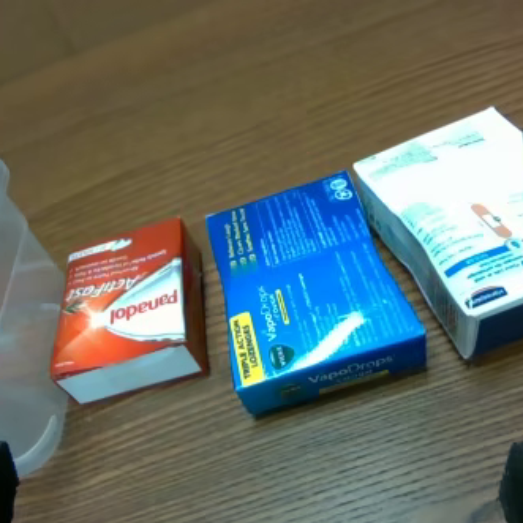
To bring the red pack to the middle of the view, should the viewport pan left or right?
left
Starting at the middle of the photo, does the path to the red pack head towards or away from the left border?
towards
